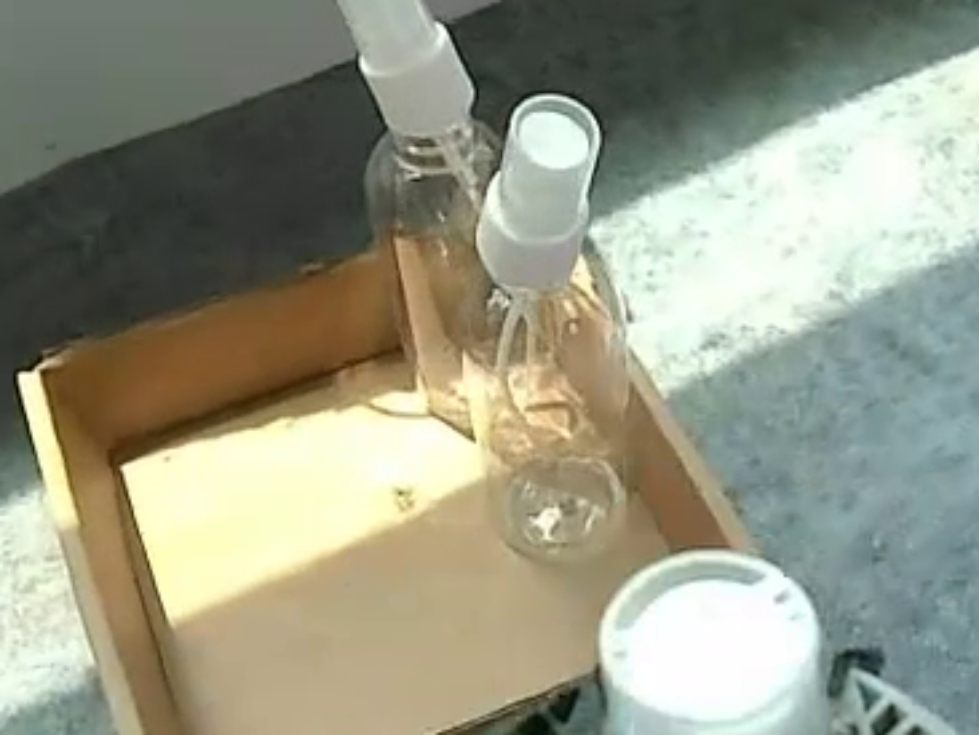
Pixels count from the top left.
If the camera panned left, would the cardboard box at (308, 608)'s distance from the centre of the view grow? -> No.
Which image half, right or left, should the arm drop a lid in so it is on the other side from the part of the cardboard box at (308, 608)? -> Right.
